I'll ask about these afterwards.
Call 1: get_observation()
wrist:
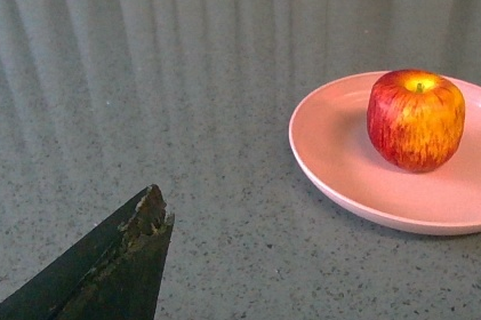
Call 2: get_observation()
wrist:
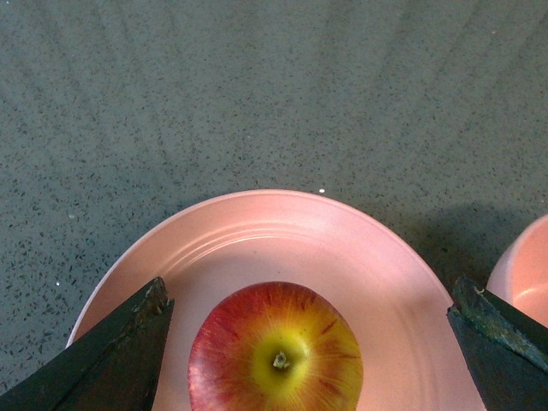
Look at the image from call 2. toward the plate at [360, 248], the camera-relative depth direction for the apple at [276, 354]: farther
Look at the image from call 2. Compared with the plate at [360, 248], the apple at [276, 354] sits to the left in the photo.
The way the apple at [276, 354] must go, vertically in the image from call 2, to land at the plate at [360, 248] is up.
